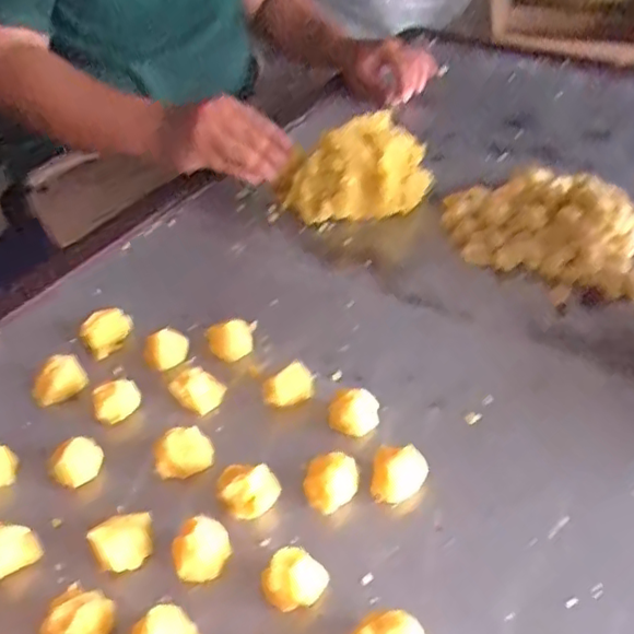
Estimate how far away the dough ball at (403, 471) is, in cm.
42.5
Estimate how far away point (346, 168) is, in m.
0.64
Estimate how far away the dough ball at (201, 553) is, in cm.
38.9
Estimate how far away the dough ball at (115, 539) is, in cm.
39.1
